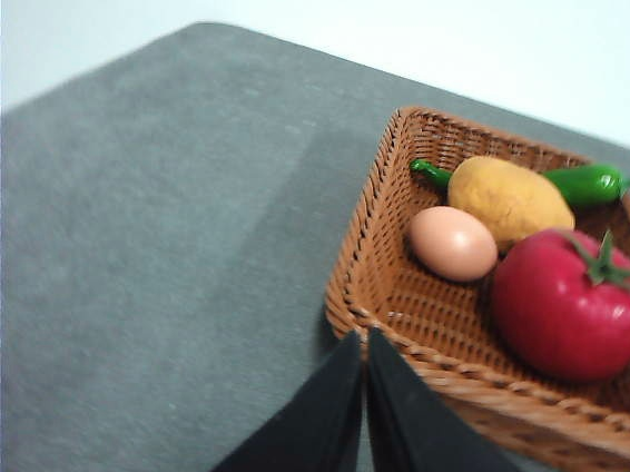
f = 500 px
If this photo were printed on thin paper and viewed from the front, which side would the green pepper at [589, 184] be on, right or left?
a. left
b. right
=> b. right
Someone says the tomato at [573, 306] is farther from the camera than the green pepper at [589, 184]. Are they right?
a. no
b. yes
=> a. no
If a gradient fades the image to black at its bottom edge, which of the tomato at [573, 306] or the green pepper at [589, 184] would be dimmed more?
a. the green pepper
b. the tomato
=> b. the tomato
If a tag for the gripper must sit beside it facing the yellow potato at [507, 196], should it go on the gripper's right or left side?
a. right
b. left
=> a. right
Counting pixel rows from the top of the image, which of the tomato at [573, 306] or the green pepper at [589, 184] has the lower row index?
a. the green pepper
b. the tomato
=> a. the green pepper
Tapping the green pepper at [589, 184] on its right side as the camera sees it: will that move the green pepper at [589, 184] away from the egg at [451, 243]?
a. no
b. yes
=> a. no
